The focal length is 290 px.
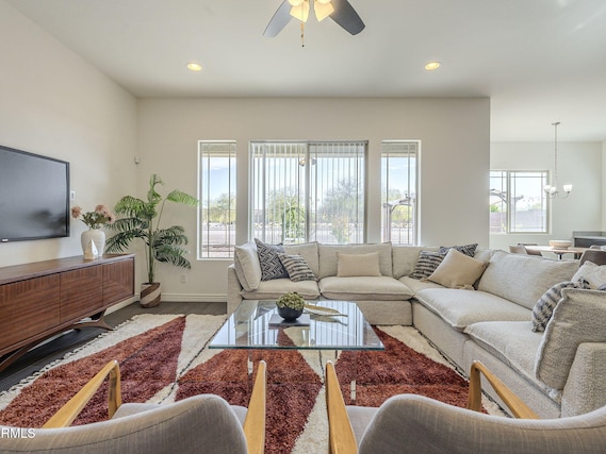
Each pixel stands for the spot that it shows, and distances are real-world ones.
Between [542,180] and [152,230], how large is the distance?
8.02 meters

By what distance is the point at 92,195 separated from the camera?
3303 mm

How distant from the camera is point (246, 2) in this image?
91.2 inches

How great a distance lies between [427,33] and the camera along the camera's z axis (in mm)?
2716

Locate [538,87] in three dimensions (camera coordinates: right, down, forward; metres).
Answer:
(3.11, -1.84, 3.82)

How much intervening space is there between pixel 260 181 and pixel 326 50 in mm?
1963

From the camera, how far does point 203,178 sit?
14.1ft

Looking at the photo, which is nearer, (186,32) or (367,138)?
(186,32)

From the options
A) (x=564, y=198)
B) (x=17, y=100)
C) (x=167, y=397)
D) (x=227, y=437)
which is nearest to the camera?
(x=227, y=437)

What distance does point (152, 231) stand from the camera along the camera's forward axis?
4116 mm

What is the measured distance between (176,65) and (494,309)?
3998 millimetres

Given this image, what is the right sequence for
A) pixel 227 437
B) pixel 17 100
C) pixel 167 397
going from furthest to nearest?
pixel 17 100
pixel 167 397
pixel 227 437

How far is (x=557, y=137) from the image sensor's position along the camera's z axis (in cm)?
609

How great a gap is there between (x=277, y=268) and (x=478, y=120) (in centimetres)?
357

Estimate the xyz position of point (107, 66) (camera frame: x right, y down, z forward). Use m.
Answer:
(-2.28, -1.87, 3.30)

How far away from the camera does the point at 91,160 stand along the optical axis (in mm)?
3283

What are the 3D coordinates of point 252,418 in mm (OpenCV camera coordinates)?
(-155, 591, 883)

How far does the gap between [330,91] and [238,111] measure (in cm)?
136

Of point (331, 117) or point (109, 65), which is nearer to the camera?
point (109, 65)

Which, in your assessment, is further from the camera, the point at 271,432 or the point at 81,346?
the point at 81,346

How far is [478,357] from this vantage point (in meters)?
1.97

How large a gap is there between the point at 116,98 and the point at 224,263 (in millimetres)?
2601

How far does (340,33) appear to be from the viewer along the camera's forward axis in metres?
2.71
